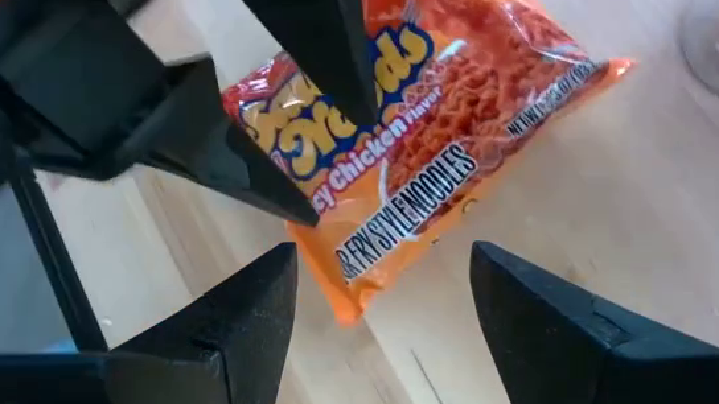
Need to know if the spot at column 348, row 343 is further from the camera than the spot at column 23, row 54. (Y/N)
Y

camera to the spot at column 607, row 176 distance pls
Report lengths in cm.
~17.7 cm

the depth at the spot at column 434, row 181 in cm?
~15.6 cm

